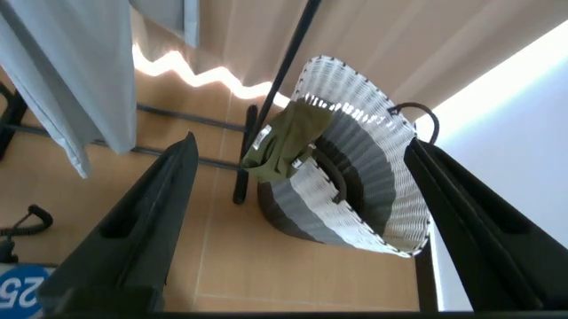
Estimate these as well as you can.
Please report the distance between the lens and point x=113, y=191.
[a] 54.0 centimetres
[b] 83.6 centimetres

[b]

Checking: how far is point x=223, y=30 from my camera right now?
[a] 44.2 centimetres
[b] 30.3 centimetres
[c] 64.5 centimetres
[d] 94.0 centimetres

[d]

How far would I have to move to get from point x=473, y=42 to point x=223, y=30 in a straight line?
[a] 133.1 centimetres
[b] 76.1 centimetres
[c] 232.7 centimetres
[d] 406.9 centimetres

[b]

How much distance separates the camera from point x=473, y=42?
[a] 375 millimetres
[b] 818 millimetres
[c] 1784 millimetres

[b]

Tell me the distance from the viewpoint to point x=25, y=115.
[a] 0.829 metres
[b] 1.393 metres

[a]

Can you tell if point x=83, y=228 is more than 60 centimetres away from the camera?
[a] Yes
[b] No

[a]

